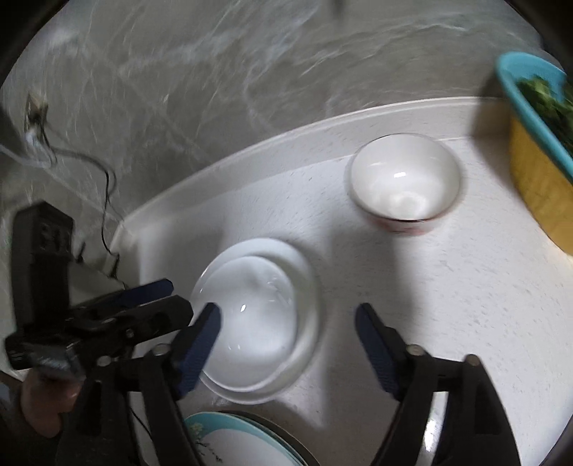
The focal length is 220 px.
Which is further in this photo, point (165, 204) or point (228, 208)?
point (165, 204)

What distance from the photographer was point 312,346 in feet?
0.576

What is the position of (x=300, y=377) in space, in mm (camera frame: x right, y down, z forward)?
(12, 120, 174)

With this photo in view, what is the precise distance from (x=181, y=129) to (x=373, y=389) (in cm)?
38.1

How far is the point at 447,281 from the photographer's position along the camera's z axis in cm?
15.1

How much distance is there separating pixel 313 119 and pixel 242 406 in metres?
0.345

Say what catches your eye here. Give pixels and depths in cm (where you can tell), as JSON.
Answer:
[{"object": "cable", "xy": [104, 214]}, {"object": "nested white bowls", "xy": [258, 315], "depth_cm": 20.3}, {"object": "flowered bowl", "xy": [404, 179], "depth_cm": 21.5}]

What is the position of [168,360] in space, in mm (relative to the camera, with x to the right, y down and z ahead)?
(-44, 42, 63)

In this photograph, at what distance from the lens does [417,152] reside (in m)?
0.186

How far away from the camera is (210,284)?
0.775 ft

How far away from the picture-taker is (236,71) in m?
0.181

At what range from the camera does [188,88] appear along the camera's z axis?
195mm

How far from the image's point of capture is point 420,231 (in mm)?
182

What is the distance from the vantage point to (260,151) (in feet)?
0.932

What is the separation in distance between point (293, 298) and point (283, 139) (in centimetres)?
20.4

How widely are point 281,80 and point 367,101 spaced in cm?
10.3

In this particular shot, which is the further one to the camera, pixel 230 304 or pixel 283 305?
pixel 230 304

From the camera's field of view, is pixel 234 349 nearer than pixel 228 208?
Yes
